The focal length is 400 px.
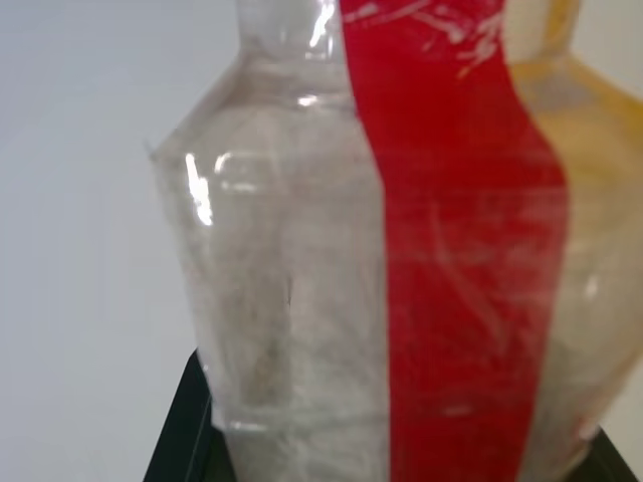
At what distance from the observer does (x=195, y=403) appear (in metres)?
0.063

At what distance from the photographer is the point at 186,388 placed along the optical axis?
66mm

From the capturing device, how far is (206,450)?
0.198 ft

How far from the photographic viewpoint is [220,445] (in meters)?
0.061
